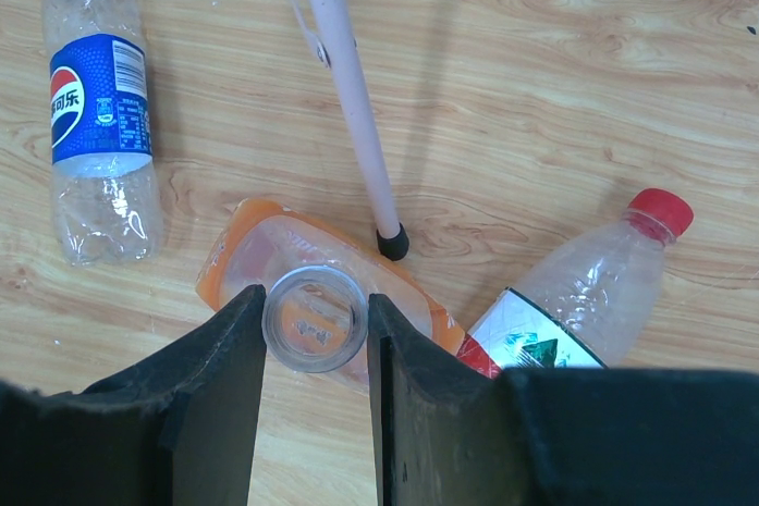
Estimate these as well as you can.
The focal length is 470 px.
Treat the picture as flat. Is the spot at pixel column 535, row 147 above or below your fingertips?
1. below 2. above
2.
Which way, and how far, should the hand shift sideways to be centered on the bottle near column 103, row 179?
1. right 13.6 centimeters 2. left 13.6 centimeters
2.
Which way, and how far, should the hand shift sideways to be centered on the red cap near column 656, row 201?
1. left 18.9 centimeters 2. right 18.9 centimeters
2.
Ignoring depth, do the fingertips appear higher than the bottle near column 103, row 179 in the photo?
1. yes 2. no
2.
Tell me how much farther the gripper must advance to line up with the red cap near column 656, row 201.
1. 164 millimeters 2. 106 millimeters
2.
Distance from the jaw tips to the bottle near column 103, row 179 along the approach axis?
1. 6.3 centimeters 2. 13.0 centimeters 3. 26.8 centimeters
2.
